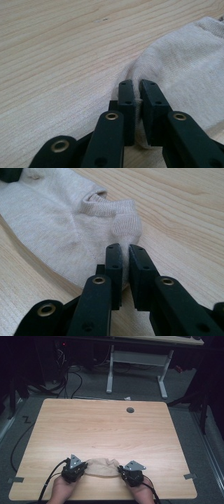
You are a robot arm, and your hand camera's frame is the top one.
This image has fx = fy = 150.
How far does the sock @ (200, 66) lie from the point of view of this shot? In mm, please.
I'd say 117 millimetres.
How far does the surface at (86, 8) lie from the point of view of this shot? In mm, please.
I'd say 181 millimetres.
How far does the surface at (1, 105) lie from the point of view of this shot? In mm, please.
I'd say 119 millimetres.
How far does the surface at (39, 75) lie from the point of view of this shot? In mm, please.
I'd say 132 millimetres.
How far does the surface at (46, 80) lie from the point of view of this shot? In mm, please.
I'd say 130 millimetres.
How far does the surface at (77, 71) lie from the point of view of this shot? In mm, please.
I'd say 134 millimetres.
